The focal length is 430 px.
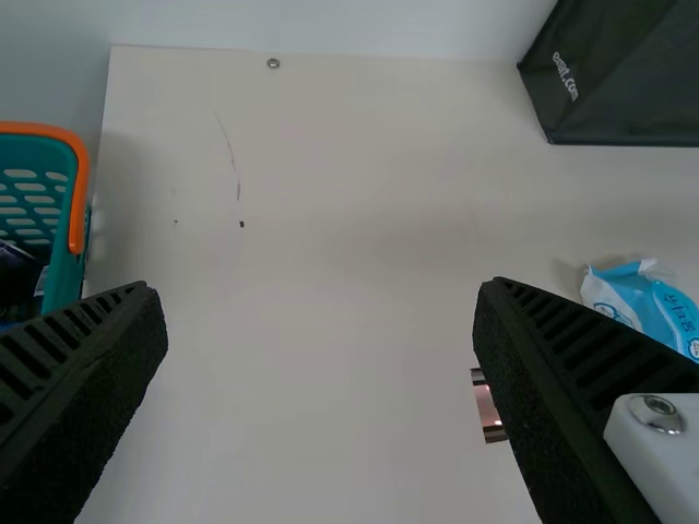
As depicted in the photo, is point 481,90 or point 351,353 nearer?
point 351,353

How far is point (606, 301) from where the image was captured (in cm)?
37.9

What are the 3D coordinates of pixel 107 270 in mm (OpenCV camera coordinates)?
(-203, 13, 355)

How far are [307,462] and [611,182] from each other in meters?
0.441

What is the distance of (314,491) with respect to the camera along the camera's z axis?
0.310 m

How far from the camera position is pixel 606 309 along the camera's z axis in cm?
38.1

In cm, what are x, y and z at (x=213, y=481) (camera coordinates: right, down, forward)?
(-9.8, 16.3, 30.3)

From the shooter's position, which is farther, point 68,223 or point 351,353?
point 351,353

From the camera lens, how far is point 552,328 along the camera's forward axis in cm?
9.2

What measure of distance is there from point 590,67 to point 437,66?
17.1cm

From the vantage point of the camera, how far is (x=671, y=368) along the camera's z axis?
0.076 meters

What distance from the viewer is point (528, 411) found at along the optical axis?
0.270 ft

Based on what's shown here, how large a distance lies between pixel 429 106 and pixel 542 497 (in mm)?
470

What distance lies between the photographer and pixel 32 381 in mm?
77

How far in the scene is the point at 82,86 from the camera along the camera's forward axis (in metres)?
0.488

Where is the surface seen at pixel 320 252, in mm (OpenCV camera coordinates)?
(-27, -2, 391)

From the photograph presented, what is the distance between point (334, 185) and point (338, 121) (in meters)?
0.081

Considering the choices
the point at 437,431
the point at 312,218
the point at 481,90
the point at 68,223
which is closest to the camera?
the point at 68,223

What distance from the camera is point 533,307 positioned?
0.326ft

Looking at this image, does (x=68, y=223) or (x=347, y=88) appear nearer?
(x=68, y=223)

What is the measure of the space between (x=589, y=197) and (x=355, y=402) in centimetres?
34.4

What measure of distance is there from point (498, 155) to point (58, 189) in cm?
45.1

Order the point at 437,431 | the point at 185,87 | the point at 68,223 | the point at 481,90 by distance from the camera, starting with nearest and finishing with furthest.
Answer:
the point at 68,223 < the point at 437,431 < the point at 185,87 < the point at 481,90
